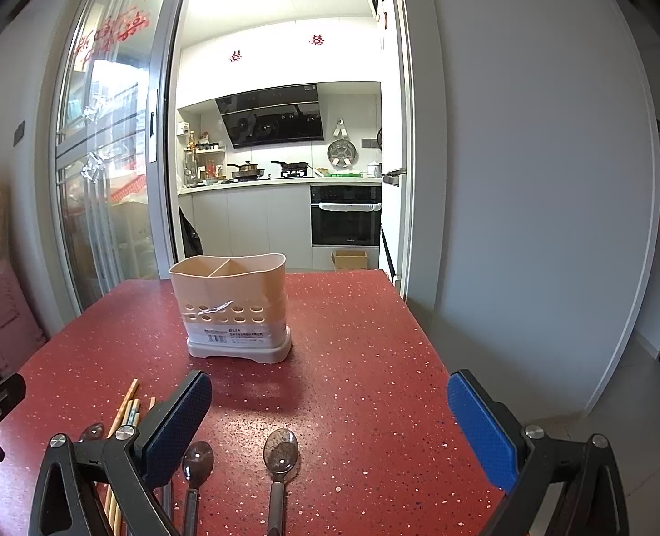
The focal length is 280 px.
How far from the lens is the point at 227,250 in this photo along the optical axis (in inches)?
87.47

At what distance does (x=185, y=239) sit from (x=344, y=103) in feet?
6.27

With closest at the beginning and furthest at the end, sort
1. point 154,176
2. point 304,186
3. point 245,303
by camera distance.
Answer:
1. point 245,303
2. point 154,176
3. point 304,186

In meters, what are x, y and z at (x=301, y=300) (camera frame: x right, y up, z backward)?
(-0.056, -0.063, -0.548)

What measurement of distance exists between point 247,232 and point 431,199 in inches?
73.13

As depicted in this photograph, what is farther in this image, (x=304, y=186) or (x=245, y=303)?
(x=304, y=186)

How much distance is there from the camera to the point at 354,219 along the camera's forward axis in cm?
202.7

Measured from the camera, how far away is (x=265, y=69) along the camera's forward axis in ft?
5.91

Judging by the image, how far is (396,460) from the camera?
205 mm

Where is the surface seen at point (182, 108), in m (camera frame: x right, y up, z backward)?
(-1.338, 1.505, -2.008)

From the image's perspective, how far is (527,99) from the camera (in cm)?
40.0

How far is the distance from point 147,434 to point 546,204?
69.3 cm

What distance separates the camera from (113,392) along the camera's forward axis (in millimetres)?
264

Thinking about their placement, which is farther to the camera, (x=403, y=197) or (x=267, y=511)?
(x=403, y=197)

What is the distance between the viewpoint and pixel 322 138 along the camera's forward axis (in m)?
2.31

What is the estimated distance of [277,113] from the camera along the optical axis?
2.22 m

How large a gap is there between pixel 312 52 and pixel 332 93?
0.45 meters

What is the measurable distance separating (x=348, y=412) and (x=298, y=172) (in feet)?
7.13

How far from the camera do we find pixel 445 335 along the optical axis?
60.3 centimetres

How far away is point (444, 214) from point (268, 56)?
2168 millimetres

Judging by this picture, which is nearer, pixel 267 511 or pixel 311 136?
pixel 267 511

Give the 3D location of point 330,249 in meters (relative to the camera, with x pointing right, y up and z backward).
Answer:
(0.007, 0.139, -2.122)

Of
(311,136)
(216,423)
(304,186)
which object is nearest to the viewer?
(216,423)
